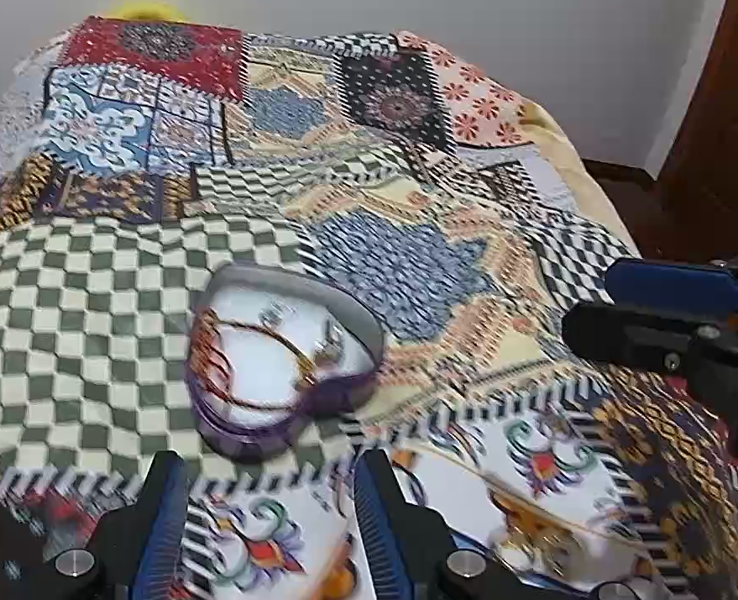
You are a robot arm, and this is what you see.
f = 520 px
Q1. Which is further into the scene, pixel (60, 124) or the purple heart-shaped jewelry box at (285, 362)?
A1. Pixel (60, 124) is the more distant one.

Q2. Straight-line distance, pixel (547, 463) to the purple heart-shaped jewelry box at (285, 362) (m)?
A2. It comes to 0.138 m.

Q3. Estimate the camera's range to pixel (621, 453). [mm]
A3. 235 mm.

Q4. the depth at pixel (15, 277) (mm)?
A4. Its depth is about 244 mm.

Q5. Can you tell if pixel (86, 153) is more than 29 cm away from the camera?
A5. yes

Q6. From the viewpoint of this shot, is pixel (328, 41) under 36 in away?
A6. yes

